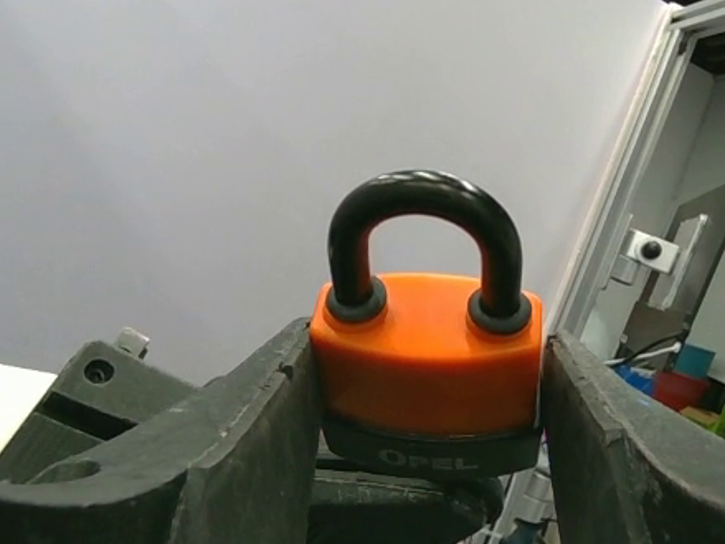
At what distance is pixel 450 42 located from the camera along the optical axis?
786 millimetres

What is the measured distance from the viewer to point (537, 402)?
0.422 ft

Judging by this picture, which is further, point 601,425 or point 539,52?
point 539,52

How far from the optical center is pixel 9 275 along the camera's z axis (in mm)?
750

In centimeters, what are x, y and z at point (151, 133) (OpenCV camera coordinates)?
(-21.0, -14.0, 74.2)

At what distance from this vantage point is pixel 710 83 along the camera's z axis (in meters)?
3.755

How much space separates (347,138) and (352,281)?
0.676m

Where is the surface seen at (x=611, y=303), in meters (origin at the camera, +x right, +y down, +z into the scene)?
(0.326, 0.041, 0.904)

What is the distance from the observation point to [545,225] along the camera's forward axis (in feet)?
2.797

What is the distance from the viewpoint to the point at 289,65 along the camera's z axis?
0.755 meters

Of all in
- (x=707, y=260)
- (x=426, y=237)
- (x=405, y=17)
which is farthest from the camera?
(x=426, y=237)

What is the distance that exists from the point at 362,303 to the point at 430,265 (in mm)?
708

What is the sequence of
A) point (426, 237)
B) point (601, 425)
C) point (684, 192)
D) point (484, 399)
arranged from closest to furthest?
point (601, 425) → point (484, 399) → point (426, 237) → point (684, 192)

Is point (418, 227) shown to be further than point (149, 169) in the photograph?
Yes

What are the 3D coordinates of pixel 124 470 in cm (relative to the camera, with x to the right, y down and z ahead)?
(-2.4, 2.0, 7.5)

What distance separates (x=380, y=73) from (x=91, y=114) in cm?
29.5

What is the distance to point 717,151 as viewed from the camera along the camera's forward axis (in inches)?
139.03

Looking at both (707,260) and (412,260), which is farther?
(412,260)

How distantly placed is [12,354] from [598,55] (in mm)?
725

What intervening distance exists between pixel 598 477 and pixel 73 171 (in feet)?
2.403

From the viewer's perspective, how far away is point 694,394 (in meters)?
3.018

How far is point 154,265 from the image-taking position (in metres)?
0.771

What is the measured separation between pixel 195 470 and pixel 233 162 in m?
0.711
